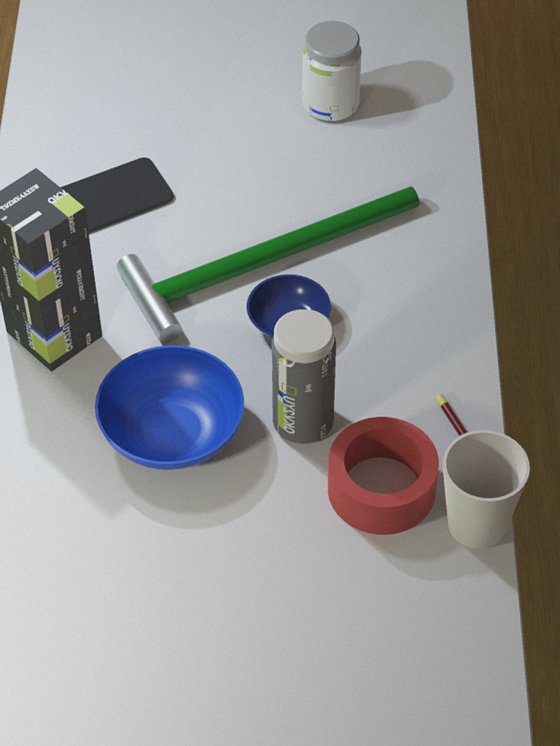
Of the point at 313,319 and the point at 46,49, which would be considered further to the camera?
the point at 46,49

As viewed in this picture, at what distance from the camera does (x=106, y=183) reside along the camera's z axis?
194.4 cm

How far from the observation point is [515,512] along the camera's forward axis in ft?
8.553

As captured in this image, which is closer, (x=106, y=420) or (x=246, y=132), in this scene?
(x=106, y=420)

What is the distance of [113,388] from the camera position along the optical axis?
5.696 ft

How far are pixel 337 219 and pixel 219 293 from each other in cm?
15.4

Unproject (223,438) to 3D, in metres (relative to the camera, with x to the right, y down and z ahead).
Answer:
(-0.056, 0.064, 1.713)

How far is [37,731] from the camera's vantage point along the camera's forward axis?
1.538m

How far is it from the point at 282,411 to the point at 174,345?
139 millimetres

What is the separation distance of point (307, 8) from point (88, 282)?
582mm

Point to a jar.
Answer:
[331,71]

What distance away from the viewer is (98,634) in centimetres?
159.9

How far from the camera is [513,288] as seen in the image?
2.882m

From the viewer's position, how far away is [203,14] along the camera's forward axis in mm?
2133

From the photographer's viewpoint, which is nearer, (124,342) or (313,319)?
(313,319)

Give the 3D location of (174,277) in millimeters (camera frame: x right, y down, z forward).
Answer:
(-112, -102, 1836)

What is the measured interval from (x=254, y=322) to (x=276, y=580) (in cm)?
29.8

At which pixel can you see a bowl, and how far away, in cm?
[284, 300], 184.0 cm

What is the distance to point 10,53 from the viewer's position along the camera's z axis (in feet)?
10.647
